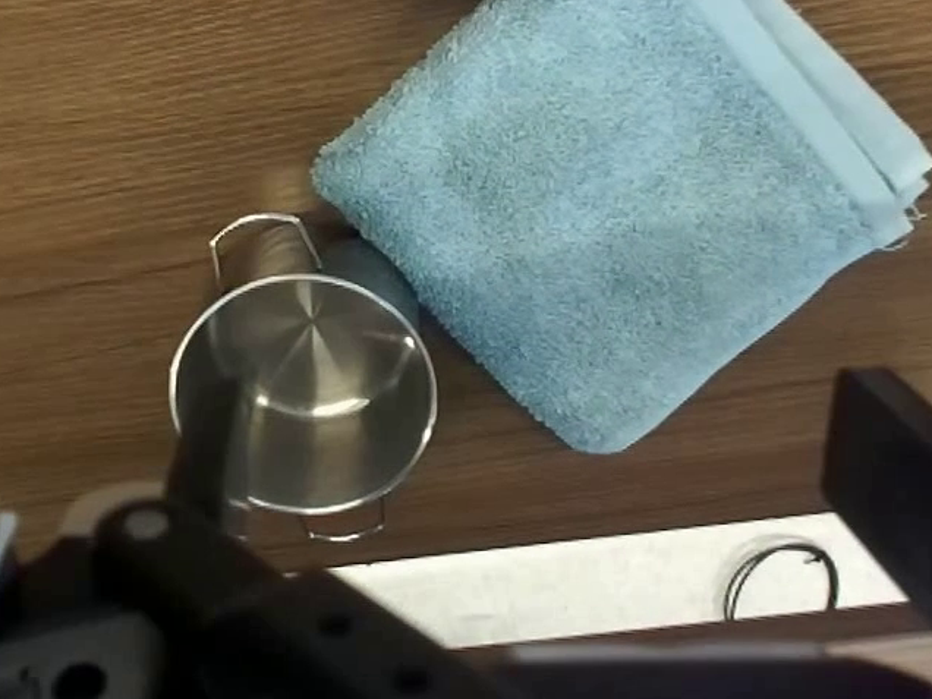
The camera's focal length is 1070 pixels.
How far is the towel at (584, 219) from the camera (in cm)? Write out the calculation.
Actual size ≈ 17.3 cm
Endpoints: (456, 338), (801, 19)
Size in pixels = √((801 - 456)² + (338 - 19)²) = 470 px
Distance from the camera = focal length × actual size / size in pixels = 1070 × 17.3 / 470 = 39.4 cm
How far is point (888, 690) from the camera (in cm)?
9.4
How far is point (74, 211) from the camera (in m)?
0.44
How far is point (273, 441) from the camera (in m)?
0.44
